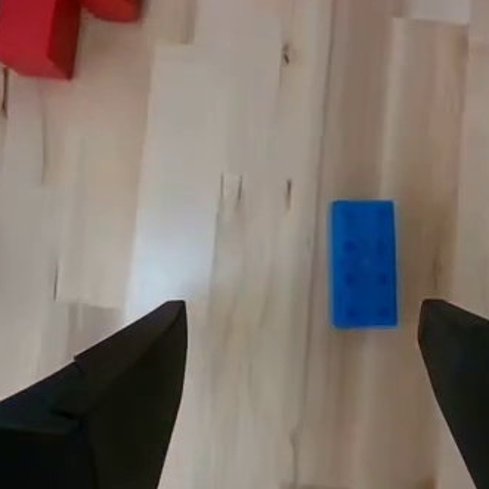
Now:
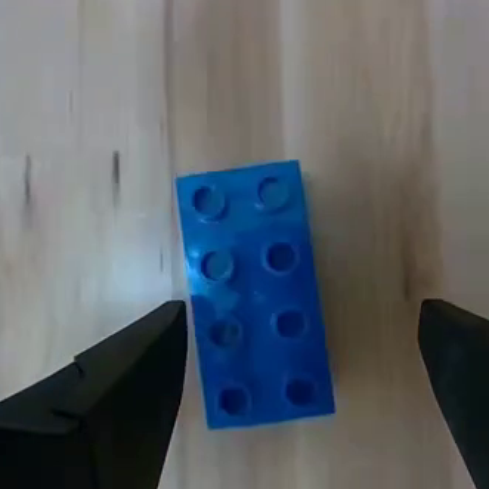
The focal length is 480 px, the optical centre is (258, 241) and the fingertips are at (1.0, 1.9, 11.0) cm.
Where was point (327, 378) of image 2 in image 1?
[395, 307]
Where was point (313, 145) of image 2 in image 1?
[396, 183]
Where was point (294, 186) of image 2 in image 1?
[390, 214]
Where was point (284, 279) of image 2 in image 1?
[381, 258]
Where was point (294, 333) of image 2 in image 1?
[384, 283]
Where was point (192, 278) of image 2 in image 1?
[338, 252]
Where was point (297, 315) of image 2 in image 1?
[385, 275]
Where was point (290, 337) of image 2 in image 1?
[382, 284]
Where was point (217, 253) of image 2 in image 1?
[352, 242]
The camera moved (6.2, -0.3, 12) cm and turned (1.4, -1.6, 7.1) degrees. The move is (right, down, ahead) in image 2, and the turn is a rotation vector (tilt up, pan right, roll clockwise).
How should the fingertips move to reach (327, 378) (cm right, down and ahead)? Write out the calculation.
In image 1: (395, 307)
Lens distortion: small
Without the rotation = (395, 307) rotated by (-1.4, 1.6, -7.1) degrees = (418, 301)
Disparity in x = 418 - 327 = 91 px
Pixels from centre = 418 - 258 = 160 px
Depth = (focal length × move right - pixels from centre × move ahead) / disparity = (480 × 6.2 - 160 × 12) / 91 = (2976 - 1920) / 91 = 1056 / 91 = 11.6 cm
Right of the camera = (x - centre x) × depth / focal length = (327 - 258) × 11.6 / 480 = 1.7 cm
Down from the camera = (y - centre y) × depth / focal length = (378 - 241) × 11.6 / 480 = 3.3 cm
Offset = (right, down, depth) - fingertips = (1.7, 3.3, 11.6) - (1.0, 1.9, 11.0) = (0.7, 1.4, 0.6) cm
Between the fingers? maybe
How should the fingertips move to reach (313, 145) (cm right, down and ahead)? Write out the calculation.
In image 1: (396, 183)
Lens distortion: small
Without the rotation = (396, 183) rotated by (-1.4, 1.6, -7.1) degrees = (403, 177)
Disparity in x = 403 - 313 = 90 px
Pixels from centre = 403 - 258 = 145 px
Depth = (focal length × move right - pixels from centre × move ahead) / disparity = (480 × 6.2 - 145 × 12) / 90 = (2976 - 1740) / 90 = 1236 / 90 = 13.7 cm
Right of the camera = (x - centre x) × depth / focal length = (313 - 258) × 13.7 / 480 = 1.6 cm
Down from the camera = (y - centre y) × depth / focal length = (145 - 241) × 13.7 / 480 = -2.7 cm
Offset = (right, down, depth) - fingertips = (1.6, -2.7, 13.7) - (1.0, 1.9, 11.0) = (0.6, -4.6, 2.7) cm
Between the fingers? no
